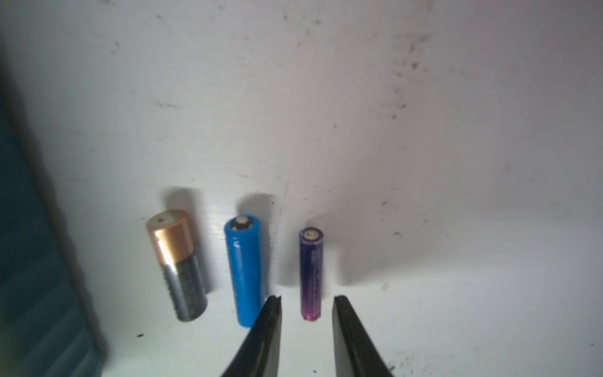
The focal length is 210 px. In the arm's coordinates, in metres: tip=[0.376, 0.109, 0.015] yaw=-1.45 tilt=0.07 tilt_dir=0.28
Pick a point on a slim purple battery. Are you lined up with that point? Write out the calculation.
Slim purple battery: at (311, 273)
Going straight down, the gripper lands at: (302, 305)
Offset right in the picture ~ 0.003 m
Offset up in the picture ~ 0.019 m
Picture right, in the arm's axes = (cos(yaw), sin(yaw)) = (cos(-1.45), sin(-1.45)) = (0.121, -0.993)
Picture up, in the arm's axes = (-sin(yaw), cos(yaw)) = (0.993, 0.121)
Move = offset right * picture right + offset up * picture up = 0.003 * (0.121, -0.993) + 0.019 * (0.993, 0.121) = (0.019, -0.001) m
Target = tip + move = (0.376, 0.109) + (0.019, -0.001) = (0.395, 0.108) m
Length of the move = sqrt(0.019**2 + (-0.001)**2) = 0.019 m
Lined up (within 0.02 m)? 0.019 < 0.02, so yes
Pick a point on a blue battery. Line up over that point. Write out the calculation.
Blue battery: at (246, 271)
Going straight down, the gripper lands at: (302, 305)
Offset right in the picture ~ -0.022 m
Offset up in the picture ~ 0.023 m
Picture right, in the arm's axes = (cos(yaw), sin(yaw)) = (cos(-1.45), sin(-1.45)) = (0.121, -0.993)
Picture up, in the arm's axes = (-sin(yaw), cos(yaw)) = (0.993, 0.121)
Move = offset right * picture right + offset up * picture up = -0.022 * (0.121, -0.993) + 0.023 * (0.993, 0.121) = (0.020, 0.025) m
Target = tip + move = (0.376, 0.109) + (0.020, 0.025) = (0.396, 0.134) m
Length of the move = sqrt(0.020**2 + 0.025**2) = 0.032 m
Already lined up (within 0.02 m)? 0.032 >= 0.02, so no
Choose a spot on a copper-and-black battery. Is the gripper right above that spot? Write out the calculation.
Copper-and-black battery: at (178, 264)
Going straight down, the gripper lands at: (302, 305)
Offset right in the picture ~ -0.049 m
Offset up in the picture ~ 0.025 m
Picture right, in the arm's axes = (cos(yaw), sin(yaw)) = (cos(-1.45), sin(-1.45)) = (0.121, -0.993)
Picture up, in the arm's axes = (-sin(yaw), cos(yaw)) = (0.993, 0.121)
Move = offset right * picture right + offset up * picture up = -0.049 * (0.121, -0.993) + 0.025 * (0.993, 0.121) = (0.019, 0.052) m
Target = tip + move = (0.376, 0.109) + (0.019, 0.052) = (0.395, 0.161) m
Length of the move = sqrt(0.019**2 + 0.052**2) = 0.055 m
Lined up (within 0.02 m)? 0.055 >= 0.02, so no
